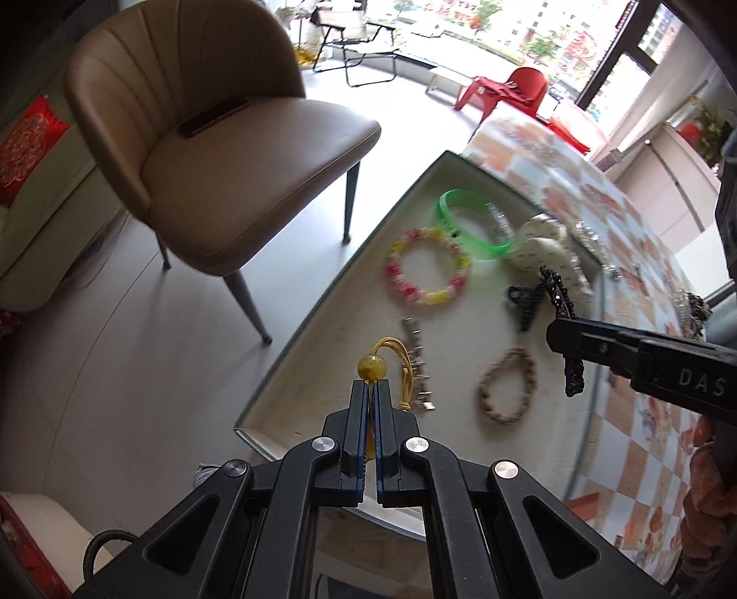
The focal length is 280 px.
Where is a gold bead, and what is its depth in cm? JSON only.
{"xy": [372, 367], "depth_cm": 12.7}
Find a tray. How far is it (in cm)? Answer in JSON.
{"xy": [466, 333], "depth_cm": 19.8}
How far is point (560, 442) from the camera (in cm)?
17.6
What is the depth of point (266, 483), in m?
0.066
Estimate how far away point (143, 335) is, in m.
0.662
